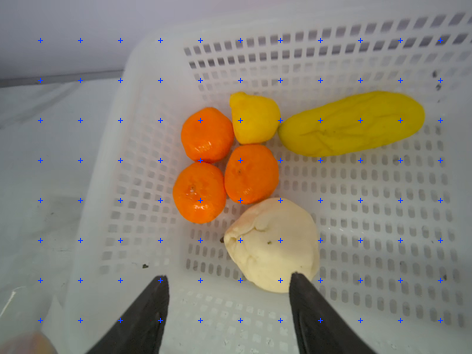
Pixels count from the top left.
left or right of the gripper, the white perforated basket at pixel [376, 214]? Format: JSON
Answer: {"answer": "right"}
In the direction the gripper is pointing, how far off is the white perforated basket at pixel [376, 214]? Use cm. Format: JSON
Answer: {"answer_cm": 9.3}
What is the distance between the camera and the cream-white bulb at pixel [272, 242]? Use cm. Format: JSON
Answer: {"answer_cm": 14.7}
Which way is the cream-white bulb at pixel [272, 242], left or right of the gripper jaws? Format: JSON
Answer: {"answer": "right"}
